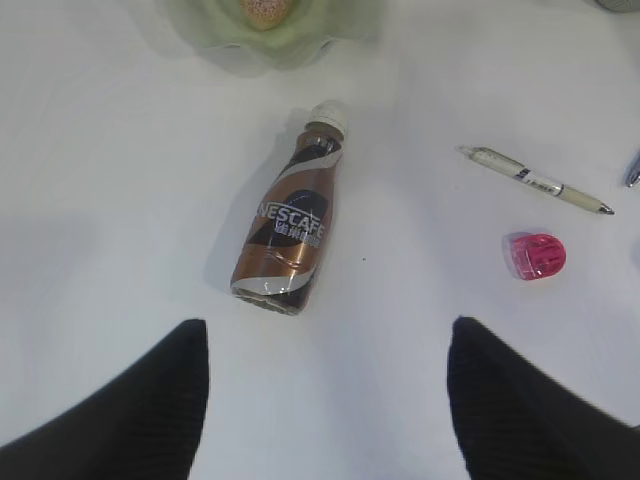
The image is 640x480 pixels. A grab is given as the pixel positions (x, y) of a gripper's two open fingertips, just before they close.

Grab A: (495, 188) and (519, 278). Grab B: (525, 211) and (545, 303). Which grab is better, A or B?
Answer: B

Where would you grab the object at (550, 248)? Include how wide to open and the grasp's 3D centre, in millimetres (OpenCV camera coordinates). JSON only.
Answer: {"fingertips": [[525, 223], [545, 289]], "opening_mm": 59, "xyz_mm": [186, 29, 429]}

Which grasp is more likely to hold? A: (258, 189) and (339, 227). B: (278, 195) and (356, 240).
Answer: A

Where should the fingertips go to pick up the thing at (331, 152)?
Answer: [[251, 187], [344, 218]]

